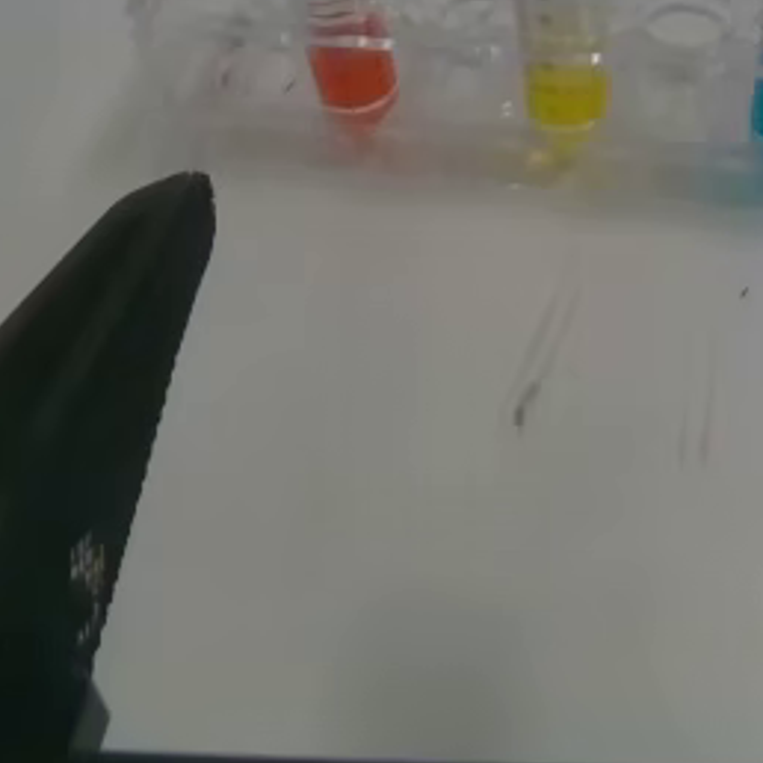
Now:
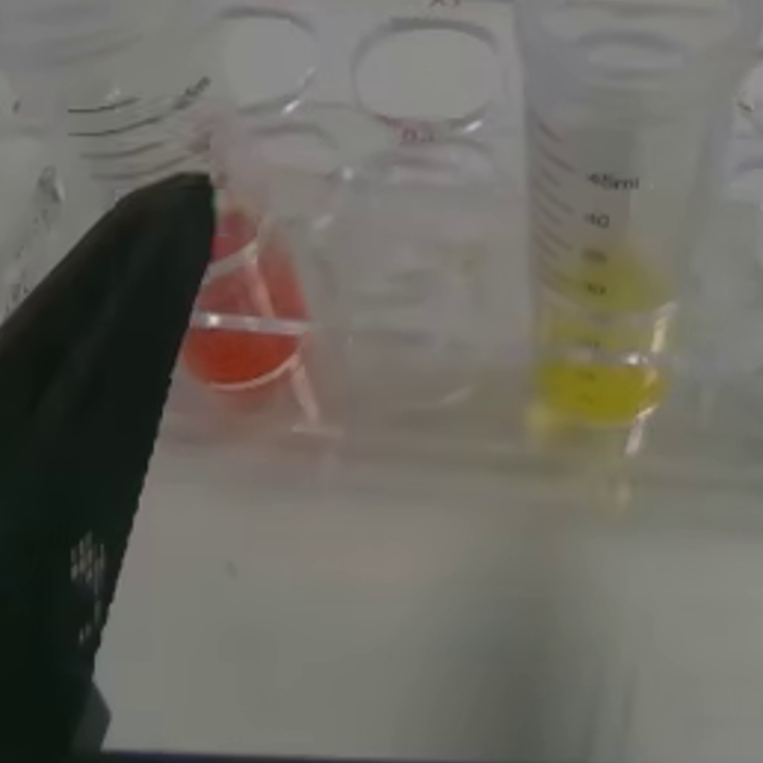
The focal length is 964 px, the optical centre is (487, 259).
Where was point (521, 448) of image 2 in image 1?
[523, 172]
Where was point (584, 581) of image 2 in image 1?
[555, 241]
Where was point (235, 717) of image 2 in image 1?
[345, 301]
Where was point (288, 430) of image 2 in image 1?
[382, 160]
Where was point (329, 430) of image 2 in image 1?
[407, 161]
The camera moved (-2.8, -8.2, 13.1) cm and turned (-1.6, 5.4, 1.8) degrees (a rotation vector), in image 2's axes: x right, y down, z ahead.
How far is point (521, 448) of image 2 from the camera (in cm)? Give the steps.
Match in image 1: (523, 172)
Lens distortion: small
With the camera's turn undone = (523, 172) rotated by (1.6, -5.4, -1.8) degrees = (429, 145)
Shift in y = 145 - 448 = -303 px
Pixels from centre = 145 - 259 = -114 px
Depth = (focal length * move down - pixels from centre * move ahead) / shift = (964 * (-8.2) - (-114) * 13.1) / (-303) = (-7904.8 - (-1493.4)) / (-303) = -6411.4 / (-303) = 21.2 cm
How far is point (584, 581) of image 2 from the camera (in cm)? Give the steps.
Match in image 1: (555, 241)
Lens distortion: small
With the camera's turn undone = (555, 241) rotated by (1.6, -5.4, -1.8) degrees = (463, 213)
Shift in y = 213 - 581 = -368 px
Pixels from centre = 213 - 259 = -46 px
Depth = (focal length * move down - pixels from centre * move ahead) / shift = (964 * (-8.2) - (-46) * 13.1) / (-368) = (-7904.8 - (-602.6)) / (-368) = -7302.2 / (-368) = 19.8 cm
